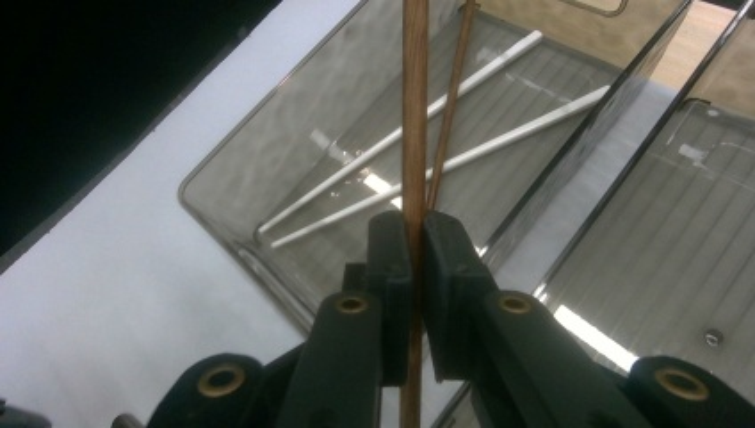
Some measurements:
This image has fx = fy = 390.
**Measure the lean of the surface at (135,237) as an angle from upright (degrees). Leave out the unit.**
90

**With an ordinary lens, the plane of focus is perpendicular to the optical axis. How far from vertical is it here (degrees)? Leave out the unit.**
64

